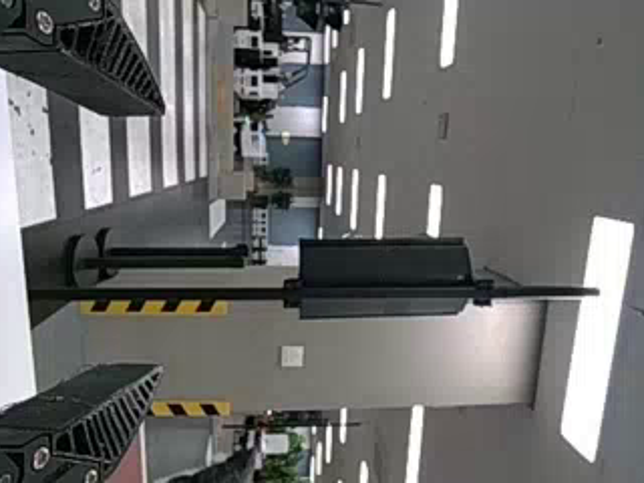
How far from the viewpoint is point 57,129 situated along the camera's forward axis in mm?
2068

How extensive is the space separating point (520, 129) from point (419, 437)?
11.080 ft

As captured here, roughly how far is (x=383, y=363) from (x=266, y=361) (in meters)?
0.68

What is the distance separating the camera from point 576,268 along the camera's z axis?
2343mm

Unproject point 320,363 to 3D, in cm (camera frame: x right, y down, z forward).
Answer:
(-0.6, 70.5, 252.2)

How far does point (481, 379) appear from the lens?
2.65 m

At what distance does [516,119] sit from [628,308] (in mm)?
1535

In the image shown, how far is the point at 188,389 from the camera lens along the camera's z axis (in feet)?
8.06

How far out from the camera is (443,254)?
1.80m

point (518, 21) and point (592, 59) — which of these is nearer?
point (592, 59)

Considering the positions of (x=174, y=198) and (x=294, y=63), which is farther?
(x=294, y=63)

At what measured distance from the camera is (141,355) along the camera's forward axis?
2397 mm

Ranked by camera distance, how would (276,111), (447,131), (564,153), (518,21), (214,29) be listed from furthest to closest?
(276,111) > (214,29) > (447,131) > (518,21) > (564,153)

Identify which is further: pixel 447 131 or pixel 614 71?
pixel 447 131

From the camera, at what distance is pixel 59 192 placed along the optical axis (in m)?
2.11

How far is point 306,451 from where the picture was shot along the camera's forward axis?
9.01 meters

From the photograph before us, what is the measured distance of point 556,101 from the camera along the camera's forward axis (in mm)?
2541

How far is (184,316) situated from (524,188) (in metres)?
2.29

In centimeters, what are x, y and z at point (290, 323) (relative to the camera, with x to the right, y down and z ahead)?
(-17.7, 46.2, 246.9)

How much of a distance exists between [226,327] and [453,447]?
8.555 ft

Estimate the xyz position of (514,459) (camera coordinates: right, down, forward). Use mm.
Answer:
(1301, 1482, 2931)

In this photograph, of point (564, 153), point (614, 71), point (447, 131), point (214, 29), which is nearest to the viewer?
point (614, 71)

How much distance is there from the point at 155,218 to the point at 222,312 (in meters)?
1.72
